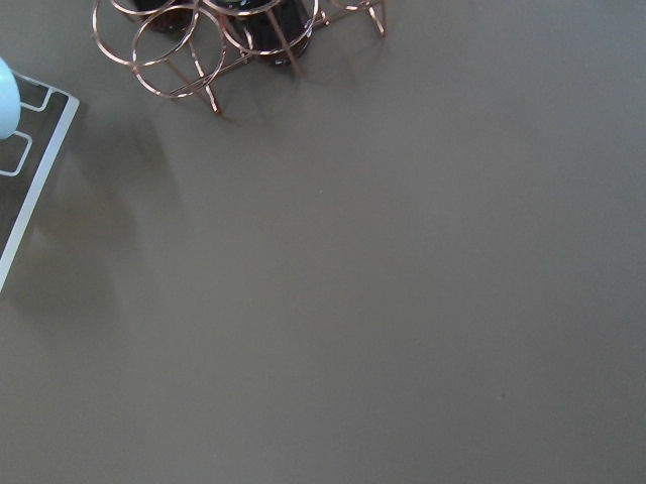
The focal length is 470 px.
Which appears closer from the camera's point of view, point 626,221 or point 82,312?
point 626,221

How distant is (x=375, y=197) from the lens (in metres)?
0.42

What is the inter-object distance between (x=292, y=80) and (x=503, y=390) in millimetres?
335

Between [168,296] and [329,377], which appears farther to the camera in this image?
[168,296]

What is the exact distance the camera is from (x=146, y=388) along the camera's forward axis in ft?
1.40

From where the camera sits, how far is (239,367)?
16.44 inches

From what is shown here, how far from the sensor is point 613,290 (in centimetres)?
38.4

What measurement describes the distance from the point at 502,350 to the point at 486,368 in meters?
0.02

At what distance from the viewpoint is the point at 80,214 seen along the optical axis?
1.526ft

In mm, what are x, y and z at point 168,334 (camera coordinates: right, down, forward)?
(-142, 82, 430)

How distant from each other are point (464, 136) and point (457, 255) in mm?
107

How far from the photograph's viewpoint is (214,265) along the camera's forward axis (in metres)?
0.43

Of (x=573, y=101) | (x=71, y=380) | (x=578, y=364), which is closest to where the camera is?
(x=578, y=364)

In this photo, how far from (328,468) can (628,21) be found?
46.7cm

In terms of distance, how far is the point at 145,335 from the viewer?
1.420 feet

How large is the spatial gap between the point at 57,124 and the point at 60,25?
115 millimetres

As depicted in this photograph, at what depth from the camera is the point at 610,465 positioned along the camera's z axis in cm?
36.8

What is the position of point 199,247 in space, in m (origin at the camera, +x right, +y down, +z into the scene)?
(-0.116, 0.003, 0.439)

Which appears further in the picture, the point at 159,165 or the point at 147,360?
the point at 159,165

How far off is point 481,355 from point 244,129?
295mm

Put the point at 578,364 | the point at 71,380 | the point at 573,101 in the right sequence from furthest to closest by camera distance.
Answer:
the point at 71,380 → the point at 573,101 → the point at 578,364

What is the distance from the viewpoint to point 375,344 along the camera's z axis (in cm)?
40.3

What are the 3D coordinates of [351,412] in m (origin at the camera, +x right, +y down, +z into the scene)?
(0.024, 0.143, 0.400)
